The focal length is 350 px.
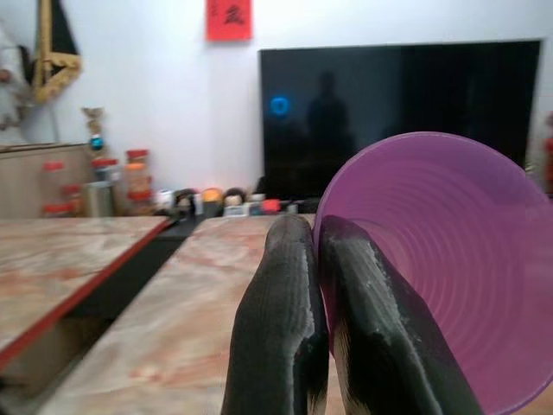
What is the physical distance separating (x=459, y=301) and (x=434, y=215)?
3.2 centimetres

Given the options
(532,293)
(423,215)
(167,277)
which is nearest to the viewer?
(532,293)

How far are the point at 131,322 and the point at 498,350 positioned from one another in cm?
42.0

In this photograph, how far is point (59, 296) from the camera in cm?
50.9

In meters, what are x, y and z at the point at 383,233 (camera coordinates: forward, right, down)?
(0.148, 0.045, 0.011)

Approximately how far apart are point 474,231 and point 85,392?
1.147 feet

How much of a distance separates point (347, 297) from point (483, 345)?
2.81 inches

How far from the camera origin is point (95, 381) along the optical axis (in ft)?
1.086

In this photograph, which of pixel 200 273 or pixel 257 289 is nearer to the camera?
pixel 257 289

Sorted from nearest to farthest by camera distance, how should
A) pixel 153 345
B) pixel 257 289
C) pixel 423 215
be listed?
pixel 257 289 < pixel 423 215 < pixel 153 345

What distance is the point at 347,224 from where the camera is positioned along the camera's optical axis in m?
0.086

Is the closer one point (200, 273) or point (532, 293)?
point (532, 293)

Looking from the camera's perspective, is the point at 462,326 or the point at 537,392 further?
the point at 462,326

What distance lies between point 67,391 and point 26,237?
2.197ft

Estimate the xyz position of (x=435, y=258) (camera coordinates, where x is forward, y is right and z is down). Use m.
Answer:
(0.138, 0.063, 0.020)

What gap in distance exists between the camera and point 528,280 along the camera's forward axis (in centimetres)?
10.7

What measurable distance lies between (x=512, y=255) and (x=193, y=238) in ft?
2.342

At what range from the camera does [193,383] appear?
1.056 feet

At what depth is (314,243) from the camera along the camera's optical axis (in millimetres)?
89

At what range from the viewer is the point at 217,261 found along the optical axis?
1.999 feet

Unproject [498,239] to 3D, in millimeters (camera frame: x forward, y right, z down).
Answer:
(117, 75, 11)

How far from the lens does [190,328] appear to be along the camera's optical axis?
41.3 centimetres

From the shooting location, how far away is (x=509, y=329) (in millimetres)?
105
